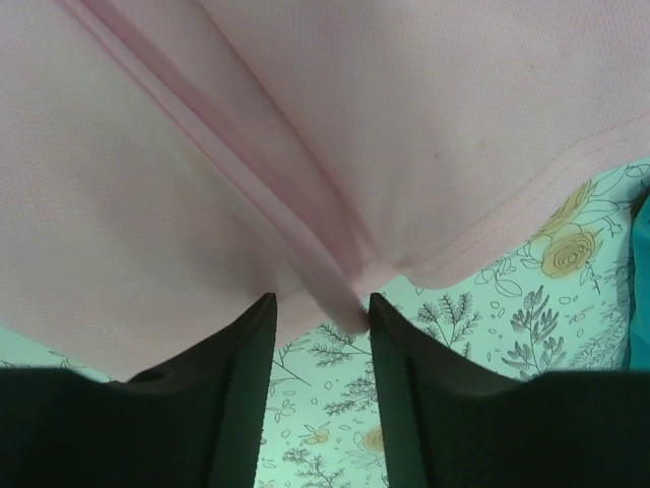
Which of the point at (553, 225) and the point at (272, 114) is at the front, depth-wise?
The point at (272, 114)
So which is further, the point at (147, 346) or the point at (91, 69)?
The point at (147, 346)
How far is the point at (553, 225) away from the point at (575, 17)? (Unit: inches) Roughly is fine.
3 inches
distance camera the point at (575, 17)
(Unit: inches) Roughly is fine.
4 inches
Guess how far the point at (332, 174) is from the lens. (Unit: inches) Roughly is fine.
5 inches
